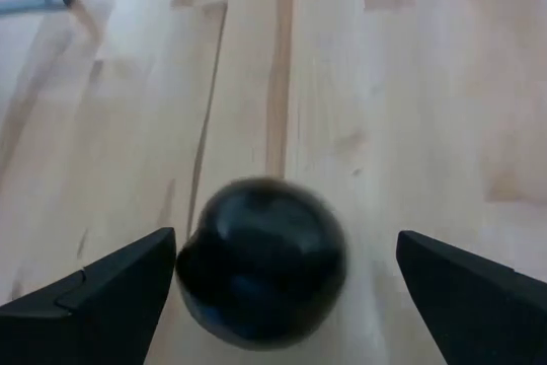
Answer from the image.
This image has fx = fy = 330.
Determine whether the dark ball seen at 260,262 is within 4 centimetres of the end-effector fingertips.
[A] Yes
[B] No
[A]
